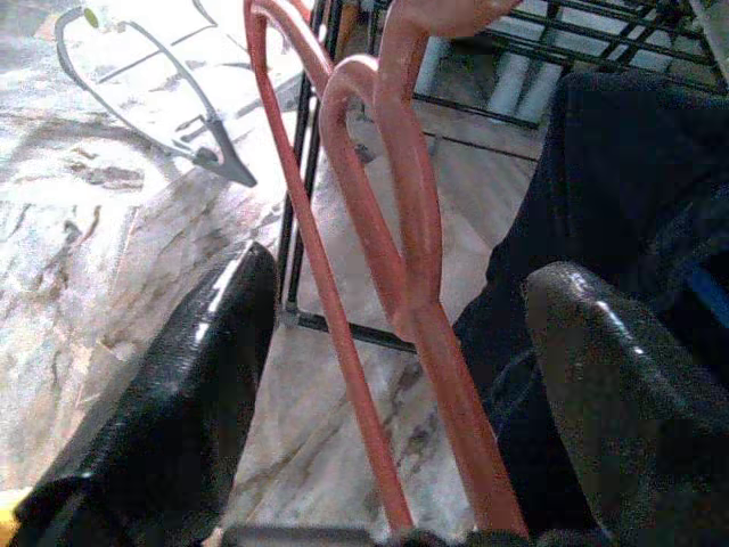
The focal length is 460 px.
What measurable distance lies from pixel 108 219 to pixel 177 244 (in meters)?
0.15

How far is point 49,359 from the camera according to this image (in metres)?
0.77

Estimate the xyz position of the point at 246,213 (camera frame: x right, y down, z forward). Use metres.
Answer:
(-0.260, -0.126, 1.006)

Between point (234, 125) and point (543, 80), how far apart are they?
80.0 centimetres

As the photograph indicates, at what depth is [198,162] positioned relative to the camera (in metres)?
1.03

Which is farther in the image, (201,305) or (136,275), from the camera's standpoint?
(136,275)

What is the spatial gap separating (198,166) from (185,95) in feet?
0.86

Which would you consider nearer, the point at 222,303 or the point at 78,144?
the point at 222,303

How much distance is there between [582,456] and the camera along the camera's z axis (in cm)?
7.8

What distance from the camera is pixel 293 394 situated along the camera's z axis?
2.628ft

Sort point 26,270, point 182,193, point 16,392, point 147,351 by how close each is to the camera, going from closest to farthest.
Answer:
point 147,351
point 16,392
point 26,270
point 182,193

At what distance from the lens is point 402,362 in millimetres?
866

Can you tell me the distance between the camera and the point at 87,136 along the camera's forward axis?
105.7 cm

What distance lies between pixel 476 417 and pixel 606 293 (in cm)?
4.3

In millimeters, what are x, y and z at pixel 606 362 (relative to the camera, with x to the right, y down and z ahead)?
(37, 14, 71)

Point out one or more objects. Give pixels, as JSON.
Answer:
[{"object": "red hanger", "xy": [399, 262]}]

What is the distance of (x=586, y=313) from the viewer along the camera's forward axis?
0.251ft

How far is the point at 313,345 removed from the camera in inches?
33.77
